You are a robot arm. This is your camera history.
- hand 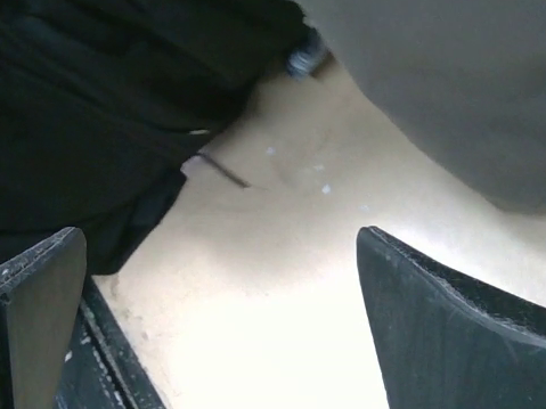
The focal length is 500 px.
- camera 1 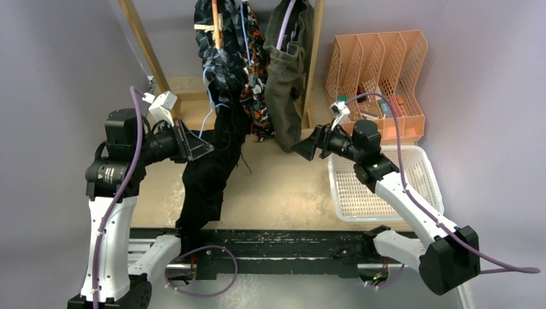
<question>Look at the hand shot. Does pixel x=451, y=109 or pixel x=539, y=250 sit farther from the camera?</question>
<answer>pixel x=539, y=250</answer>
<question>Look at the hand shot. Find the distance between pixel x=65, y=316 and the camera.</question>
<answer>12.6 cm</answer>
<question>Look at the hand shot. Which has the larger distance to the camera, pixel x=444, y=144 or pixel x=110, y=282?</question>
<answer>pixel x=110, y=282</answer>
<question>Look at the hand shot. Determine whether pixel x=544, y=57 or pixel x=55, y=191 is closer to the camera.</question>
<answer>pixel x=544, y=57</answer>
